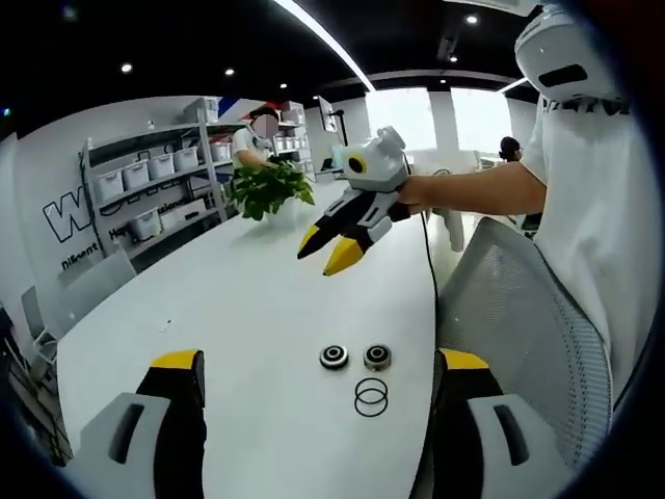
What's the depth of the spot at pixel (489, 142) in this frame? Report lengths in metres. 4.02 meters
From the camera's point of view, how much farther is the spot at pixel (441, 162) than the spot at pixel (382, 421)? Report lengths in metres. 4.61 meters
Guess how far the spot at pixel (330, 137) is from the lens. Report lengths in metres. 5.28 meters
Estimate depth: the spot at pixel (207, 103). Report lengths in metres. 2.02 meters
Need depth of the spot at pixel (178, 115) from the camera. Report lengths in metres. 2.17 meters
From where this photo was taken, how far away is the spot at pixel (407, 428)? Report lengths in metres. 0.19 meters
